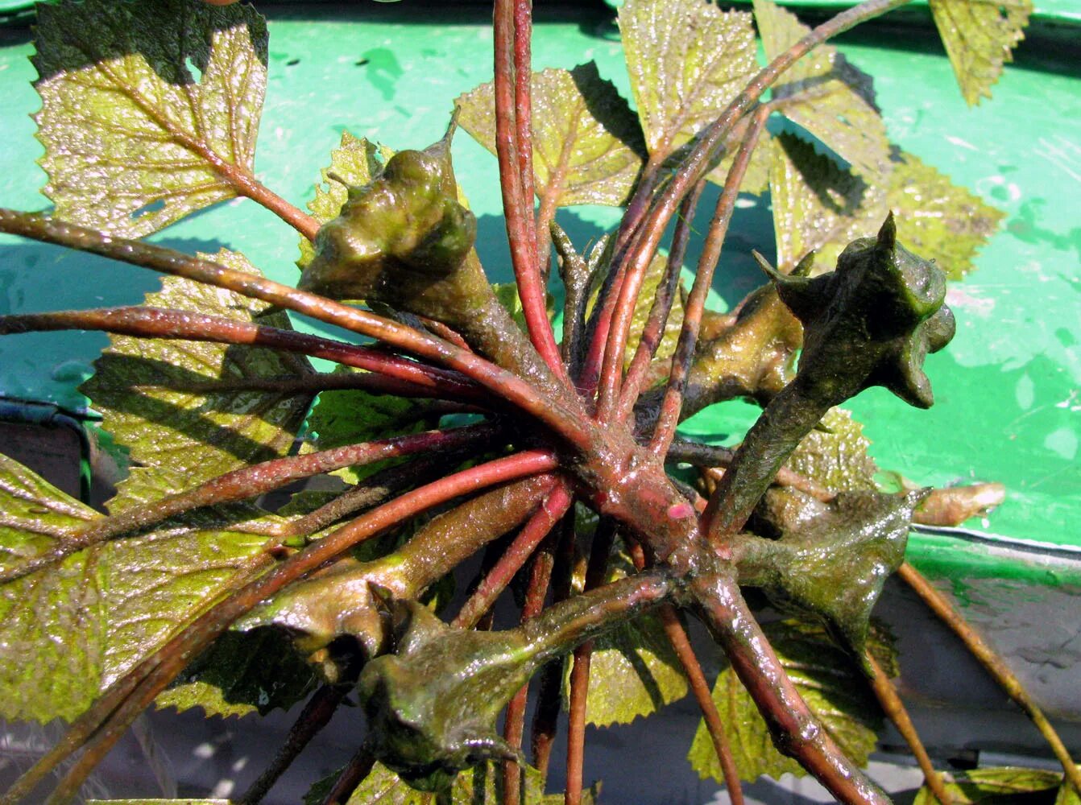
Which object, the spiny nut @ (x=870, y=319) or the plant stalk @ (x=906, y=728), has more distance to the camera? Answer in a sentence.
Checking the spiny nut @ (x=870, y=319) against the plant stalk @ (x=906, y=728), the farther from the camera turns out to be the plant stalk.

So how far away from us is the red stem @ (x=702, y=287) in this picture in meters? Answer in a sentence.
The camera is separated from the red stem @ (x=702, y=287) by 0.224m.

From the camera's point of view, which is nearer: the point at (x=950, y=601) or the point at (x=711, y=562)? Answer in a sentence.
Of the point at (x=950, y=601) and the point at (x=711, y=562), the camera is closer to the point at (x=711, y=562).

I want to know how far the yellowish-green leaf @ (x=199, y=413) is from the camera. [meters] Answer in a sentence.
In camera coordinates, the yellowish-green leaf @ (x=199, y=413) has a depth of 0.224m.

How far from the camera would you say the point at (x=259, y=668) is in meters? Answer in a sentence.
The point at (x=259, y=668) appears at a camera distance of 0.218m.

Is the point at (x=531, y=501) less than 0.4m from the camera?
yes

